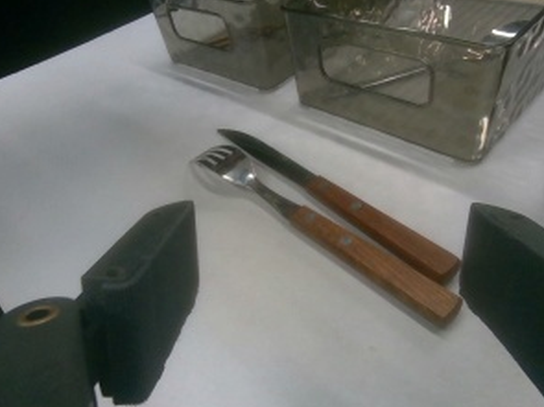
The difference in camera distance, the surface at column 255, row 46 minus the surface at column 260, row 240, is 90 millimetres.
The distance from the camera to the surface at column 24, row 330 is 62 millimetres.
The image puts the surface at column 347, row 402 at a depth of 161 millimetres.
Between the surface at column 85, row 288 and the surface at column 327, row 37, the one that lies farther from the camera is the surface at column 327, row 37.
Between the surface at column 24, row 330 and the surface at column 260, row 240, the distance is 170 millimetres.
The segment joining the surface at column 347, row 402 and the surface at column 85, row 288 has a length of 129 millimetres.
From where the picture was taken, the surface at column 153, row 260 is about 75 millimetres away.
A string stretched from the surface at column 255, row 46 to the surface at column 327, row 37 would measure 80 millimetres.
